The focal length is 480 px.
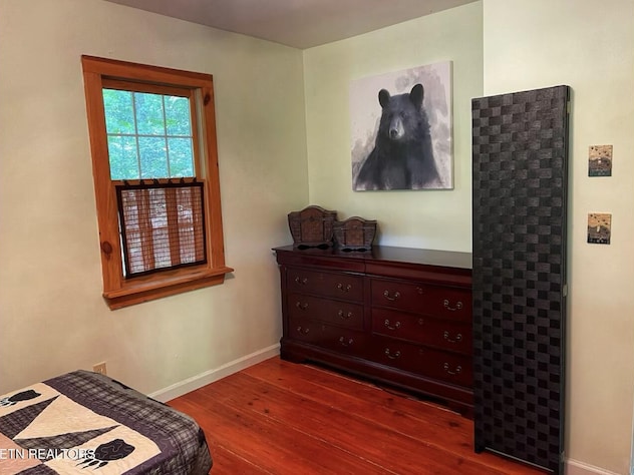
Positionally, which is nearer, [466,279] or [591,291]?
[591,291]

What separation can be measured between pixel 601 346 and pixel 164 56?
9.24 ft

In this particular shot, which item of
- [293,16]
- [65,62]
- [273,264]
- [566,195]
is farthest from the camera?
[273,264]

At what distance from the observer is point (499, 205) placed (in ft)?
7.16

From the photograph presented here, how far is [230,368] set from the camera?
11.4 ft

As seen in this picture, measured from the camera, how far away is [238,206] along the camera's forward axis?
3.46 m

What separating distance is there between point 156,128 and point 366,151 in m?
1.46

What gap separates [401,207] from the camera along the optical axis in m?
3.43

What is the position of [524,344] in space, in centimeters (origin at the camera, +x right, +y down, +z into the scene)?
(94, 49, 219)

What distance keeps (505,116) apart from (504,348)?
106 cm

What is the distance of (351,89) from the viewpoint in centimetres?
358

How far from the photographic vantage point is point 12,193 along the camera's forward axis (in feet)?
7.64

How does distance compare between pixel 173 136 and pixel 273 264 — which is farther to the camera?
pixel 273 264

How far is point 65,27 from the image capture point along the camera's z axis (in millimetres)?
2516

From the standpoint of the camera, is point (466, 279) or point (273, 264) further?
point (273, 264)

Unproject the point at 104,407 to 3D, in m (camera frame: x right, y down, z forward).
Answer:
(-0.88, 0.70, 2.00)

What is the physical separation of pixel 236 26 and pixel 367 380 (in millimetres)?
2526

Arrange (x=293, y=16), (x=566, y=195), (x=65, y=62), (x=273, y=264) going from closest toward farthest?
1. (x=566, y=195)
2. (x=65, y=62)
3. (x=293, y=16)
4. (x=273, y=264)

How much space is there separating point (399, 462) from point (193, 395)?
1467 millimetres

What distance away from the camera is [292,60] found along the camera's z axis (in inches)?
149

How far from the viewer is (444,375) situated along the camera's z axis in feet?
9.33

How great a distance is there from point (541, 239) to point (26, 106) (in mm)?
2499

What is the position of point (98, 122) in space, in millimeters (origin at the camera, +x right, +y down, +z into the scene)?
(-1201, -632, 2652)
